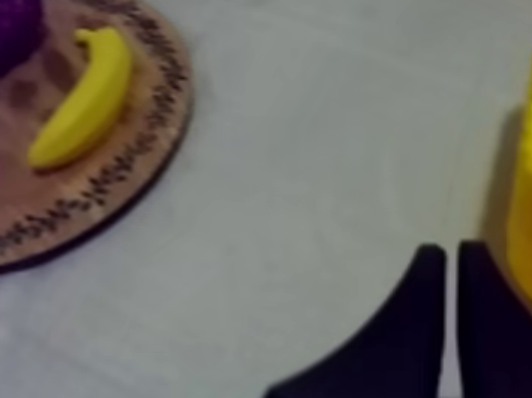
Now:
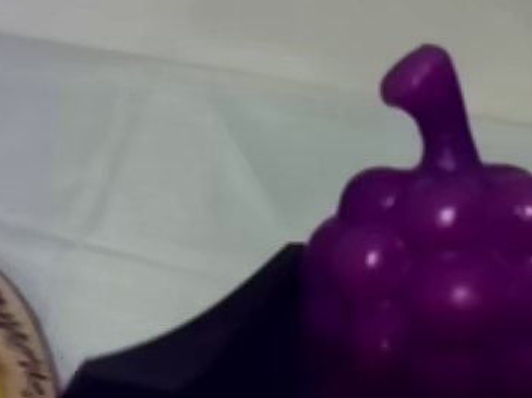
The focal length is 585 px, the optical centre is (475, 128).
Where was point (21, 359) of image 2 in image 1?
[163, 65]
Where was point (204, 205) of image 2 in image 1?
[360, 13]
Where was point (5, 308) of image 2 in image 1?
[156, 31]
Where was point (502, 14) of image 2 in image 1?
out of view
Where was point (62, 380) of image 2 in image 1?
[195, 91]
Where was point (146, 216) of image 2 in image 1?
[306, 9]
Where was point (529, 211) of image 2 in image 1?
moved
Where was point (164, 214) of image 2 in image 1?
[323, 11]
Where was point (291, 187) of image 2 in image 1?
[435, 19]
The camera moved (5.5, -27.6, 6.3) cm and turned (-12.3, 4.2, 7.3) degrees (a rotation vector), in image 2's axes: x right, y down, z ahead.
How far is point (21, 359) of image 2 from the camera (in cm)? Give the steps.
In image 1: (163, 65)
Lens distortion: too large to triangulate
Estimated depth ≈ 31.4 cm
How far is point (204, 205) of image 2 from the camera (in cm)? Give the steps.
In image 1: (360, 13)
Lens distortion: too large to triangulate
Estimated depth ≈ 45.1 cm
